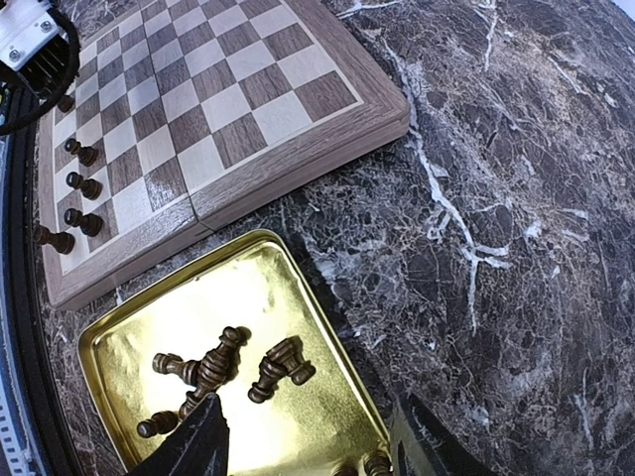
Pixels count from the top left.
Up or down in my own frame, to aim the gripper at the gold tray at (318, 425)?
To aim directly at the gold tray at (318, 425), the end effector must shift, in its own frame, down.
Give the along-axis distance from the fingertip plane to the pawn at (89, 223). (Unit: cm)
Approximately 12.2 cm.
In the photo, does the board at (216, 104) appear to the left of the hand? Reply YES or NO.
YES
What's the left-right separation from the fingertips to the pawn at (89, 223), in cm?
15.0 cm to the left to line up with the pawn at (89, 223).
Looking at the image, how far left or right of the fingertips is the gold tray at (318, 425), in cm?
0.6 cm to the right, more or less.
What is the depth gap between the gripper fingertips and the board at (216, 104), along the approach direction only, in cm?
16.8 cm.
